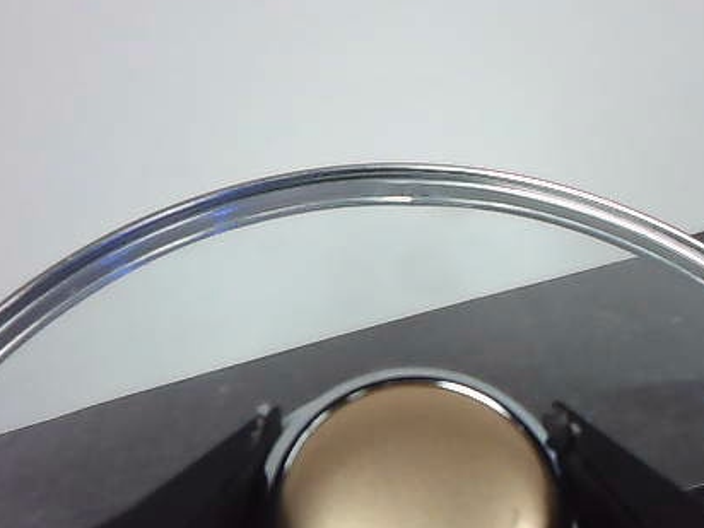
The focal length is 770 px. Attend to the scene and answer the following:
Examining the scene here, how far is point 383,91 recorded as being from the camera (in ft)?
2.466

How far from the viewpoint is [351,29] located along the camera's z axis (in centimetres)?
72.4

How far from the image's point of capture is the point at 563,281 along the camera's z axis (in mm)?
815

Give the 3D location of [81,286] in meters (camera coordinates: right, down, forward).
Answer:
(-0.057, 0.005, 0.171)

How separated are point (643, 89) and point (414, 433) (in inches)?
29.95

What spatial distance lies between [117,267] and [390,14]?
0.602m

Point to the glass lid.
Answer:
[368,264]

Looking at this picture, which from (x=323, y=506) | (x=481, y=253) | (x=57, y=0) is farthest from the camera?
(x=481, y=253)

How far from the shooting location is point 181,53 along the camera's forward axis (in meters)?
0.725

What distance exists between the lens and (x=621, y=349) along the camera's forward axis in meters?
0.685

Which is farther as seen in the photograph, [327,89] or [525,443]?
[327,89]

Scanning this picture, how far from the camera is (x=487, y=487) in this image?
0.319ft

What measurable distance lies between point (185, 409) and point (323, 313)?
0.177m

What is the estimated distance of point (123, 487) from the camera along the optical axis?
0.757 meters

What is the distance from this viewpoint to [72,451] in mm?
827

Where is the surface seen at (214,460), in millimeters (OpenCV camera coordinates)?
(-19, 28, 110)

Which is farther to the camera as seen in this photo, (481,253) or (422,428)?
(481,253)

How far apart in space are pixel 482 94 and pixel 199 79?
0.889ft
